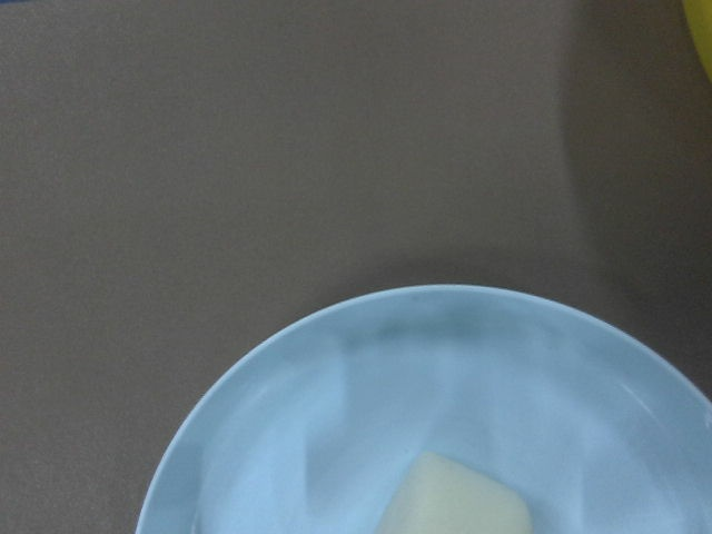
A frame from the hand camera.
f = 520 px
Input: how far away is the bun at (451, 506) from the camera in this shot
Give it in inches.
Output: Somewhere near 5.8 in.
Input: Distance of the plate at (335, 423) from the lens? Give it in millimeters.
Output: 162 mm, roughly.
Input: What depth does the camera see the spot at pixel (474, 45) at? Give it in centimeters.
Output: 16.8 cm.
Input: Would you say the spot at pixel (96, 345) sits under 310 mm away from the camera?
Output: yes
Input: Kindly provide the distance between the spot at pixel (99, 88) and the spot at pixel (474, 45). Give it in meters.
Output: I get 0.129 m.
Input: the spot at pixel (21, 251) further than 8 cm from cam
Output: yes
